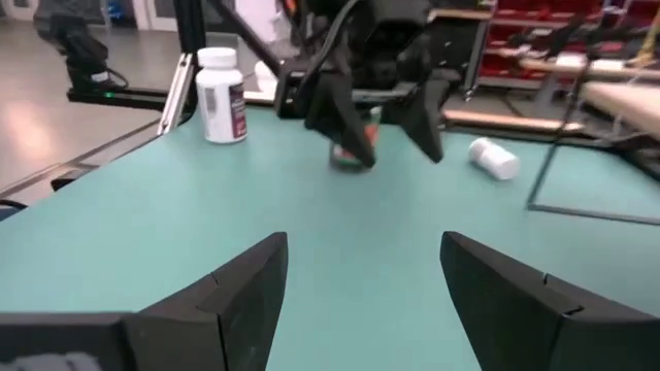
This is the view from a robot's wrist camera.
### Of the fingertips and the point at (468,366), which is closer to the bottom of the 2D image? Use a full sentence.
The point at (468,366) is nearer the bottom of the 2D image than the fingertips.

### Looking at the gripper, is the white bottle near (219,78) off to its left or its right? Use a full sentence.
Horizontally, the white bottle near (219,78) is offset from the gripper to the left.

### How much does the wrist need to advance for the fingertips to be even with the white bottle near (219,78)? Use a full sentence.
The axial distance from the jaws to the white bottle near (219,78) is 15.2 in.

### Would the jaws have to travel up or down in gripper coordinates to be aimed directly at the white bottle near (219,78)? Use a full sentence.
In gripper coordinates, the vertical direction toward the white bottle near (219,78) is up.

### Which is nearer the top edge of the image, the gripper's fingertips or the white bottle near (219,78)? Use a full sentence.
The white bottle near (219,78) is nearer the top of the image than the gripper's fingertips.

